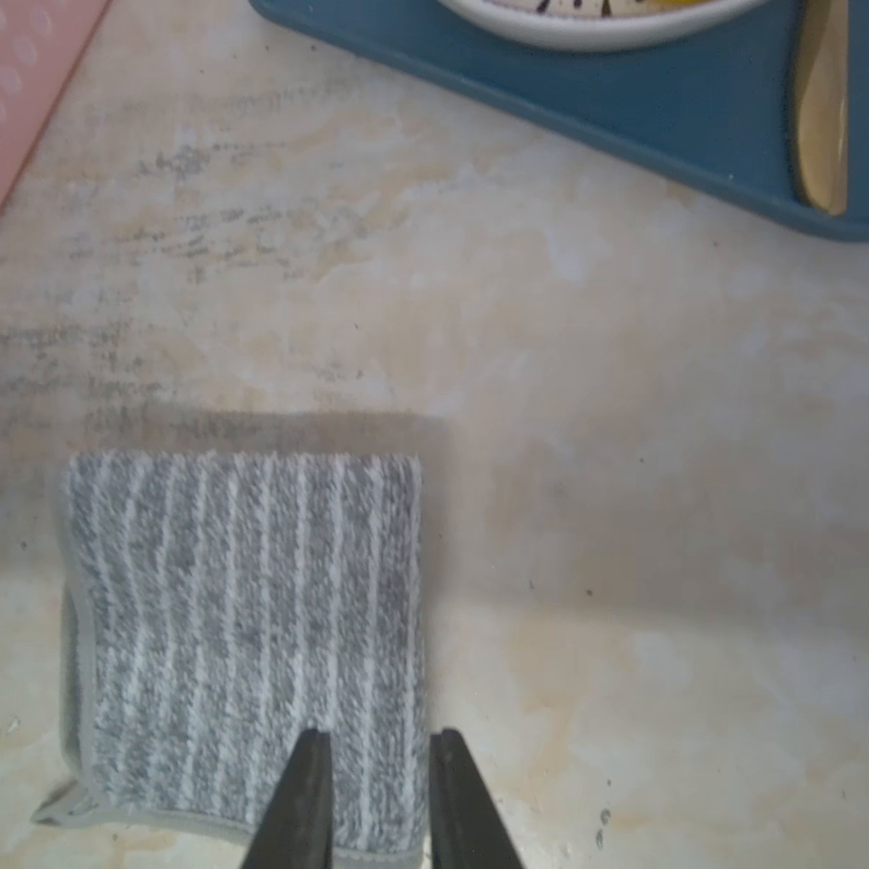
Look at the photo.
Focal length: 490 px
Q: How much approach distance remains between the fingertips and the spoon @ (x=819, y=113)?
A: about 0.142 meters
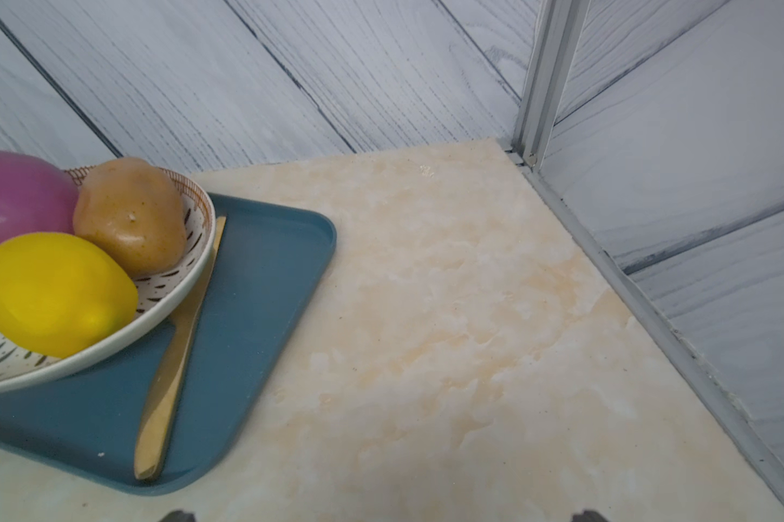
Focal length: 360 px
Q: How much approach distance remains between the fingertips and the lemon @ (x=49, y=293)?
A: about 0.102 meters
